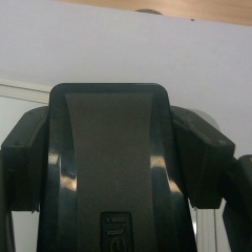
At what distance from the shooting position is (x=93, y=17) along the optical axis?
259 mm

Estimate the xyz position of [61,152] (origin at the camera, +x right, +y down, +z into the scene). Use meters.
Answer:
(-0.023, 0.010, 0.080)

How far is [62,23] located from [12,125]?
0.142m

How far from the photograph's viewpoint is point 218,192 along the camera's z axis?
0.262 feet

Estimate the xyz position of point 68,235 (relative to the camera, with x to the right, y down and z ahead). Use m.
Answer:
(-0.017, 0.033, 0.066)

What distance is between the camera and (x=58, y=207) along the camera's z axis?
7.1 centimetres

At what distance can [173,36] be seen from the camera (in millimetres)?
254

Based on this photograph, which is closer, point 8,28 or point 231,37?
point 8,28

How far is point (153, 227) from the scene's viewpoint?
0.072 m

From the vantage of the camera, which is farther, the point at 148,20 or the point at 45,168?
the point at 148,20

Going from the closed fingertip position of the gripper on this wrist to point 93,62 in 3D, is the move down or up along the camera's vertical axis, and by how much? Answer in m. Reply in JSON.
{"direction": "up", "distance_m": 0.069}

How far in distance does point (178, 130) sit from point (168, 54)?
167mm

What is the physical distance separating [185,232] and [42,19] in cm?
25.9

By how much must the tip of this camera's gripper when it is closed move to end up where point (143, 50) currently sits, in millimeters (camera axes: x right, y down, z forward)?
(25, -83, 124)

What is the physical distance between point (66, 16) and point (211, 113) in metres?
0.188

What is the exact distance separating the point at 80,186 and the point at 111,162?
1.4 centimetres

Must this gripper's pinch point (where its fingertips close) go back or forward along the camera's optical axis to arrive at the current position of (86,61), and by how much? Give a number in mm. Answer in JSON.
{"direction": "forward", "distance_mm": 108}

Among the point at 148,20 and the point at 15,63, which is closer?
the point at 15,63

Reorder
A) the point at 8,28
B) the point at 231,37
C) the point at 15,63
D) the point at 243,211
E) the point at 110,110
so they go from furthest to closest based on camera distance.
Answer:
the point at 231,37
the point at 8,28
the point at 15,63
the point at 110,110
the point at 243,211

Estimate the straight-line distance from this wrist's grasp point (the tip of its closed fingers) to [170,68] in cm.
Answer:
13.9

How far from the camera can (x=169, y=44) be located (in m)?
0.245

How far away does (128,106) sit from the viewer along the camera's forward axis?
0.093 metres

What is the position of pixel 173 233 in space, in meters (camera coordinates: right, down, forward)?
(0.014, 0.033, 0.072)

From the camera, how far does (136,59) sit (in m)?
0.229

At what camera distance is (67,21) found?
0.250 metres

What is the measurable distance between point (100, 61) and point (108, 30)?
48 mm

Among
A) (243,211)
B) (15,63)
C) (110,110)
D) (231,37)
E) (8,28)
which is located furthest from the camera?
(231,37)
